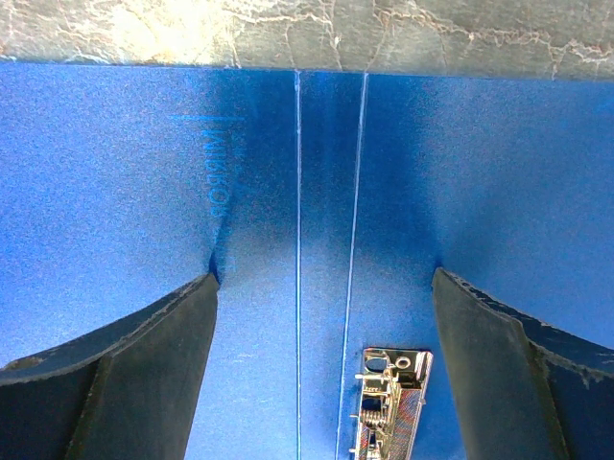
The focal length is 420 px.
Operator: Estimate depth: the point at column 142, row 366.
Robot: The point at column 142, row 366 is at a depth of 9.2 cm.
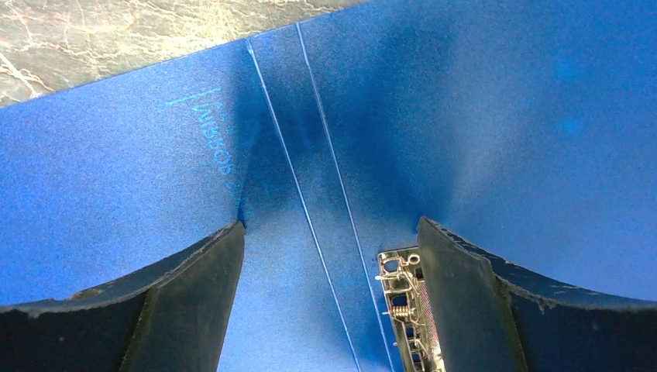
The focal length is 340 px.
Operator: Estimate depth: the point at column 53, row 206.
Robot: The point at column 53, row 206 is at a depth of 14.3 cm.
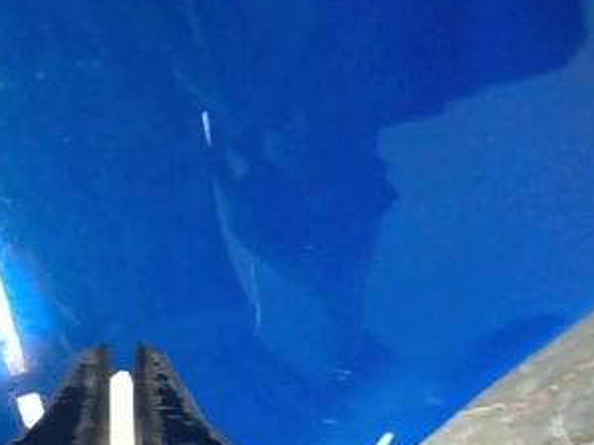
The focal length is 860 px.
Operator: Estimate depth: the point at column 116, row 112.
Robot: The point at column 116, row 112 is at a depth of 21.5 cm.
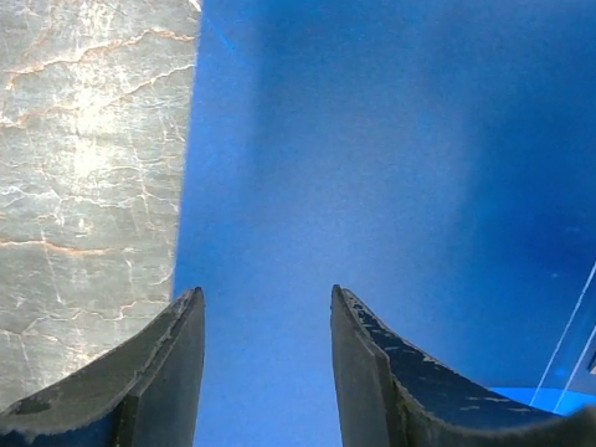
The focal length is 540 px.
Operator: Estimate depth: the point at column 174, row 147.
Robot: The point at column 174, row 147 is at a depth of 25.4 cm.
